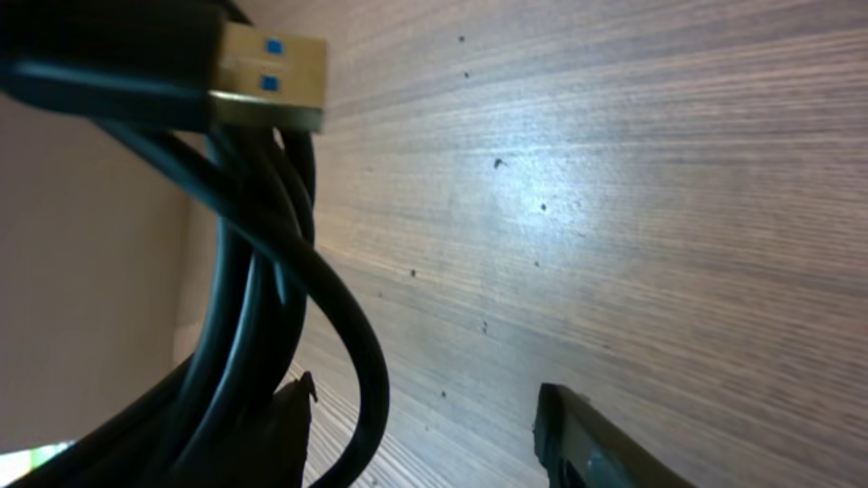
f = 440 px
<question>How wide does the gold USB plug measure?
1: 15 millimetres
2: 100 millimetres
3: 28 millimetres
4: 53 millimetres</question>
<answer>1</answer>
